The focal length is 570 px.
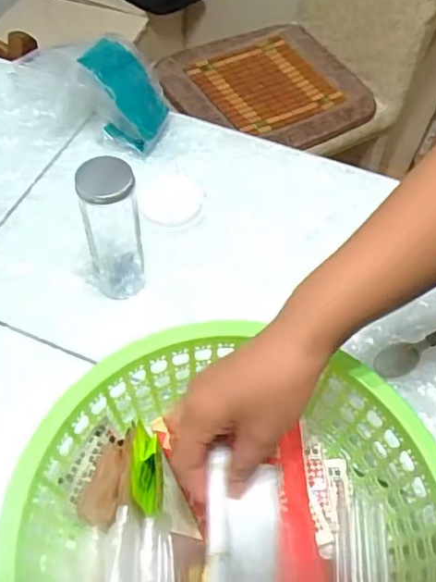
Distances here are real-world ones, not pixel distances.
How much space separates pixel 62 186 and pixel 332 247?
34.2 centimetres

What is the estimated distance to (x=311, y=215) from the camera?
2.301 feet

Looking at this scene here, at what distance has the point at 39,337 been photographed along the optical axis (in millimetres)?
603

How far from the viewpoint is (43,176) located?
711 mm

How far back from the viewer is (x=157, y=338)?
483mm

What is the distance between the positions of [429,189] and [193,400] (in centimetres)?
20.4

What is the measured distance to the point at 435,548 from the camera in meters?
0.431

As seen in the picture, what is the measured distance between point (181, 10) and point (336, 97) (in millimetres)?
532

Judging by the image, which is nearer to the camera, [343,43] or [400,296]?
[400,296]

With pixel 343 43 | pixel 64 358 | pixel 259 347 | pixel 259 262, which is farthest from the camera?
pixel 343 43

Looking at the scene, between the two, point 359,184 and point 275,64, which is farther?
point 275,64

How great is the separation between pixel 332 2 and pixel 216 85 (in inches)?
12.80

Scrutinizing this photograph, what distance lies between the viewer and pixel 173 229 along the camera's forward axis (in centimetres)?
68.0

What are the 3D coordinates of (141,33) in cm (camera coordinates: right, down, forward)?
(-19.6, -66.2, 143.3)

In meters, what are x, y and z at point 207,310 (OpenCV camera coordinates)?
(-0.012, 0.021, 0.633)

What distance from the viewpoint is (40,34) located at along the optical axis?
1.522 meters

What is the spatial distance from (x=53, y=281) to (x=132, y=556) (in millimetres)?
309

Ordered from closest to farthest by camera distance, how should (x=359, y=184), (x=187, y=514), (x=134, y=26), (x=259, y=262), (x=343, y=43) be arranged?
(x=187, y=514) → (x=259, y=262) → (x=359, y=184) → (x=343, y=43) → (x=134, y=26)

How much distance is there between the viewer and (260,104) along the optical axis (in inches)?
49.91

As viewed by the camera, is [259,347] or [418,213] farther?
[259,347]

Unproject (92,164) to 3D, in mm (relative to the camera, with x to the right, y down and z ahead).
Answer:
(-113, -115, 511)

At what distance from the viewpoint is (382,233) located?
0.369 metres
